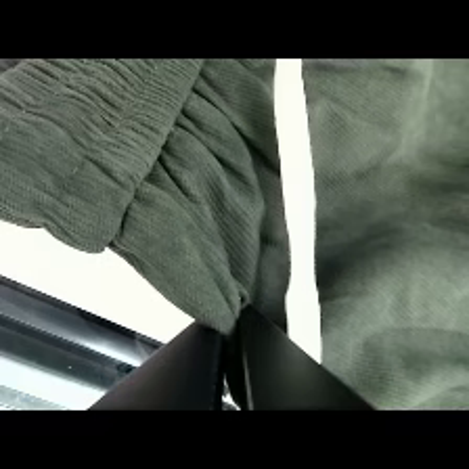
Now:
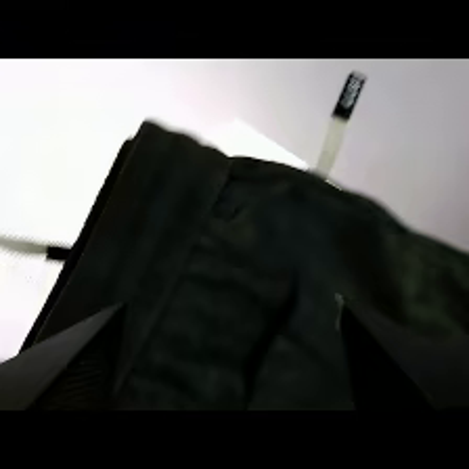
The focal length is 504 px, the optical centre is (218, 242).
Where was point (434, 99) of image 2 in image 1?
out of view
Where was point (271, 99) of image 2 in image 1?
out of view
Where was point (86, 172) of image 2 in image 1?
out of view
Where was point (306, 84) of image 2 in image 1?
out of view
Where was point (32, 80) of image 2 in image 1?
out of view
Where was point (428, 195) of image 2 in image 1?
out of view
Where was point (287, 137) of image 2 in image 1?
out of view
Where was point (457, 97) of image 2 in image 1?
out of view
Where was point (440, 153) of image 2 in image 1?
out of view
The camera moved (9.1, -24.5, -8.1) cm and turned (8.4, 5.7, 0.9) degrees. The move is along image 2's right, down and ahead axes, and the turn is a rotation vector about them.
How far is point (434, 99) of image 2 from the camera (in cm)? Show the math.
Same point in image 1: out of view, so can't triangulate
Depth ≈ 38.3 cm
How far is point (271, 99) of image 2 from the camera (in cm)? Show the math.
Same point in image 1: out of view, so can't triangulate
Depth ≈ 34.1 cm
